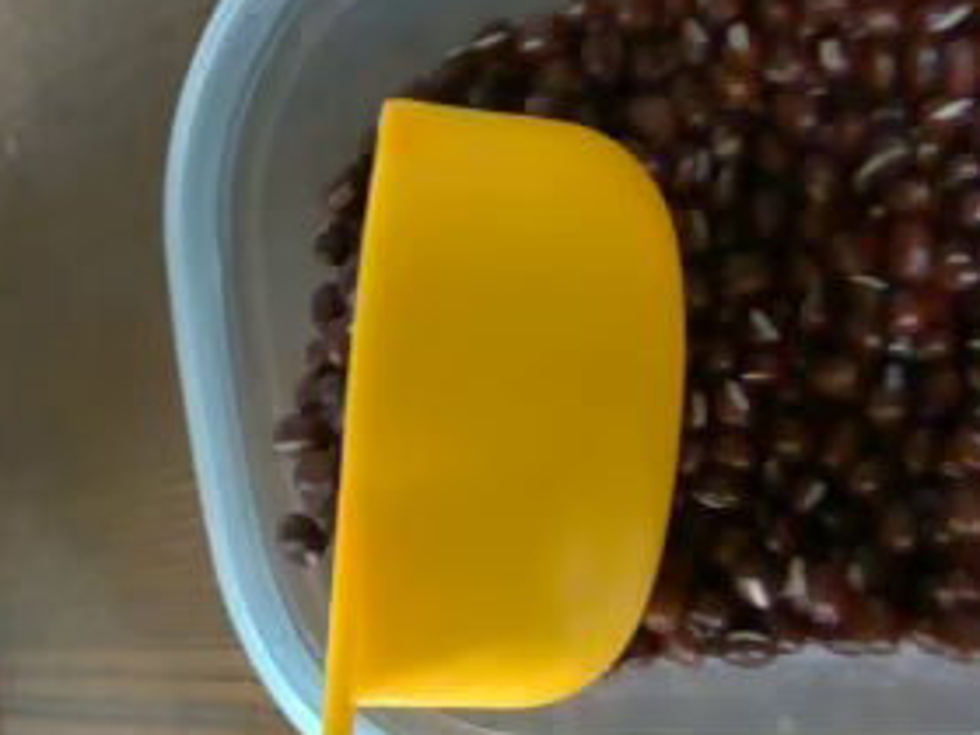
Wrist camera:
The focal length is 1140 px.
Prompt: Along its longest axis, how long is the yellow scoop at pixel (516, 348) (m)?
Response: Roughly 0.056 m.

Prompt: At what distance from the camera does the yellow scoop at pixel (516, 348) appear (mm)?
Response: The camera is 98 mm from the yellow scoop at pixel (516, 348).

